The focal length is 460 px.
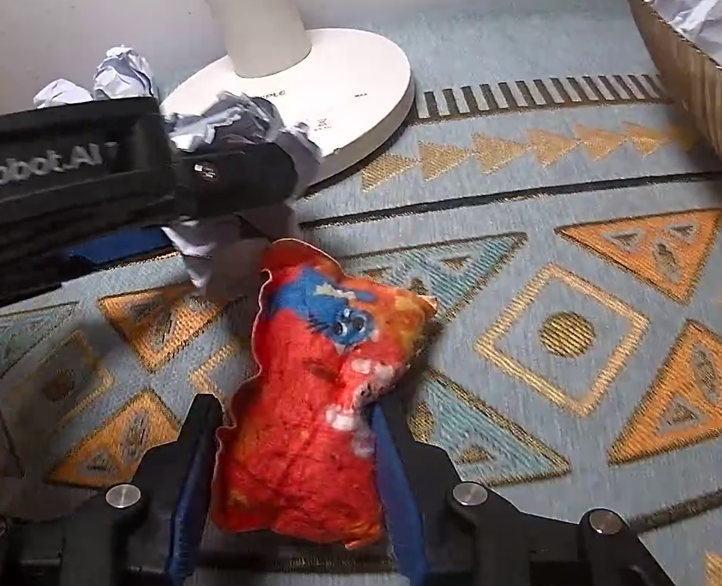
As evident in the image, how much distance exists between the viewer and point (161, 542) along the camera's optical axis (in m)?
0.07

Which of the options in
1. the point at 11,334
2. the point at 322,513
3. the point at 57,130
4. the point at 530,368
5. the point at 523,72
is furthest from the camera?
the point at 523,72

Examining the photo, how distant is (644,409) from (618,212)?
81 mm

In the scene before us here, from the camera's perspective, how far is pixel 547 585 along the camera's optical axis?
0.07m

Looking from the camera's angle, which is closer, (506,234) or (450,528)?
(450,528)

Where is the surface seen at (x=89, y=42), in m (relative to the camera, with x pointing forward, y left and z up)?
(0.275, 0.204, 0.199)

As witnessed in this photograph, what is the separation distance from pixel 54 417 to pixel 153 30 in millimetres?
280

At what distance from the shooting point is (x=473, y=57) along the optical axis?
0.809 feet

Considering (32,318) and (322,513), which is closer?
(322,513)

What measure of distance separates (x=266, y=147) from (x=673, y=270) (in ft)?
0.50

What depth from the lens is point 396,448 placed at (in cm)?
9.6

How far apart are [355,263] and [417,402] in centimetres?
6.0

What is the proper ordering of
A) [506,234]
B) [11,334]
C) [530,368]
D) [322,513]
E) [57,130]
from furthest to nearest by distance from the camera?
1. [11,334]
2. [506,234]
3. [530,368]
4. [322,513]
5. [57,130]

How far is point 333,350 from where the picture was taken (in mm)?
118

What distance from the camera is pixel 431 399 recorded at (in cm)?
13.8

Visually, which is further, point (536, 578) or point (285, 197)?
point (285, 197)

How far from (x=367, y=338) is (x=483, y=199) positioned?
92 millimetres

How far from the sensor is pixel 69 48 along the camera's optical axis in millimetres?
275

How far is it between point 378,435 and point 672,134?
0.21 meters

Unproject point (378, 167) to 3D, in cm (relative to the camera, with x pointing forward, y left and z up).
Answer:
(20.4, -0.9, 5.7)

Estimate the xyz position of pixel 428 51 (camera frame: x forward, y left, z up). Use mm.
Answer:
(257, -46, 148)

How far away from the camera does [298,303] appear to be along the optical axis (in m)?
0.12

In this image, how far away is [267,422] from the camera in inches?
4.20
